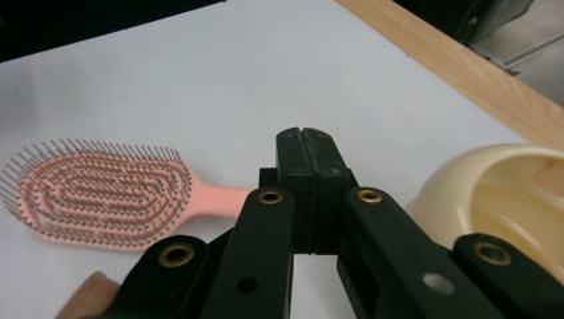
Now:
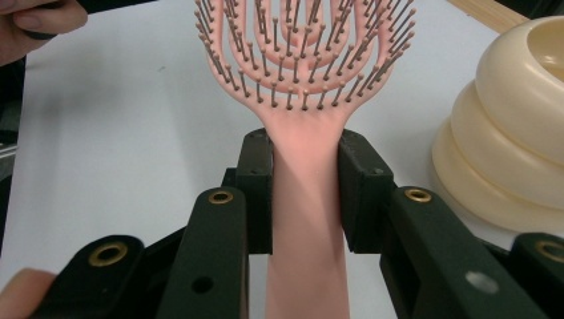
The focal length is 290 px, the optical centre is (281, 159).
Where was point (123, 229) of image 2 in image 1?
out of view
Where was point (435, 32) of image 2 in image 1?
[371, 81]
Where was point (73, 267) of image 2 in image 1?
on the gripper
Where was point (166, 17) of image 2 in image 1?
[44, 81]
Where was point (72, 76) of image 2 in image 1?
out of view
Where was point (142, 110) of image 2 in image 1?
out of view
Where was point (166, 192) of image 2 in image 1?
out of view
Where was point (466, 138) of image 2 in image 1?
hidden
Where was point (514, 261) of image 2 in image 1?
on the gripper
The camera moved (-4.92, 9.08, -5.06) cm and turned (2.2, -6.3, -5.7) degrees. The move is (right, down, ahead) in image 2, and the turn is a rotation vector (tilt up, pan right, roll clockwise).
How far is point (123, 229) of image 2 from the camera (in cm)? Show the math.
In image 1: out of view, so can't triangulate
Depth by eye ≈ 19.6 cm
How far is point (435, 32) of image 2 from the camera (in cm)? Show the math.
In image 1: (371, 81)
Lens distortion: small
With the camera's turn undone = (371, 81) rotated by (-2.2, 6.3, 5.7) degrees = (413, 101)
Parallax in y = 101 - 32 = 69 px
Pixels from centre = 101 - 159 = -58 px
Depth = (focal length * move down - pixels from centre * move ahead) / parallax = (290 * 9.08 - (-58) * (-5.06)) / 69 = (2633.2 - 293.48) / 69 = 2339.72 / 69 = 33.9 cm
